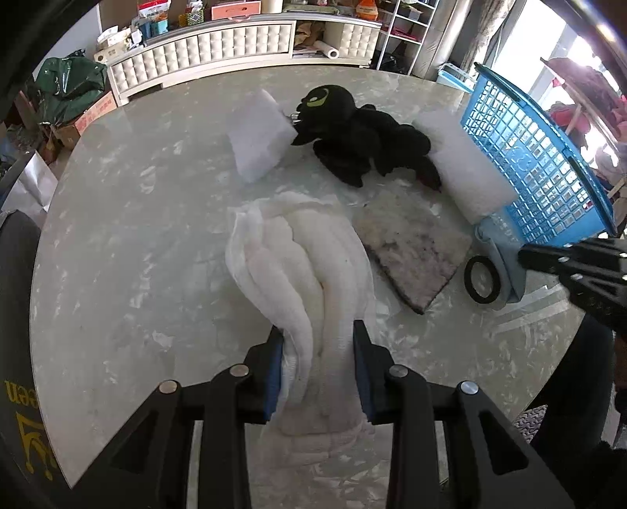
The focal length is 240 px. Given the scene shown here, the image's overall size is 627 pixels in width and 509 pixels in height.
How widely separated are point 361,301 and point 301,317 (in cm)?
3.3

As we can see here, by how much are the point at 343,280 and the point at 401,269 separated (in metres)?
0.07

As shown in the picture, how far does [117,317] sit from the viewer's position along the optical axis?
12.8 centimetres

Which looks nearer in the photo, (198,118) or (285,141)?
(285,141)

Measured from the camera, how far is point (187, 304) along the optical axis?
0.468 ft

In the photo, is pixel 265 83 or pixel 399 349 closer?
pixel 399 349

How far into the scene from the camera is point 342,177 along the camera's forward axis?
0.644ft

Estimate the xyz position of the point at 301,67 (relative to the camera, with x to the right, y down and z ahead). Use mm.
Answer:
(-24, -339, 315)

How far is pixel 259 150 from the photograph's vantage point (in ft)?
0.55

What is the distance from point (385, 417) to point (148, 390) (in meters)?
0.15

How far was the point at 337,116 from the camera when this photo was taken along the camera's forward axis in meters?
0.17

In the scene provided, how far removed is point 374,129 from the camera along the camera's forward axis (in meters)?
0.17

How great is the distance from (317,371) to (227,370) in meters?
0.04

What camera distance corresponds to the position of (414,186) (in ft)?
0.69

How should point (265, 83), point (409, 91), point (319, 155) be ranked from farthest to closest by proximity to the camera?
point (409, 91), point (265, 83), point (319, 155)

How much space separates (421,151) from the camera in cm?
18.3

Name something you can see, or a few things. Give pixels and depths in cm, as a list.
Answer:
- marble table (129, 251): 15.0 cm
- bunched white towel (302, 266): 11.1 cm

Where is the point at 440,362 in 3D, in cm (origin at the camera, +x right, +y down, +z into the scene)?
(9.1, 7.3, 14.6)
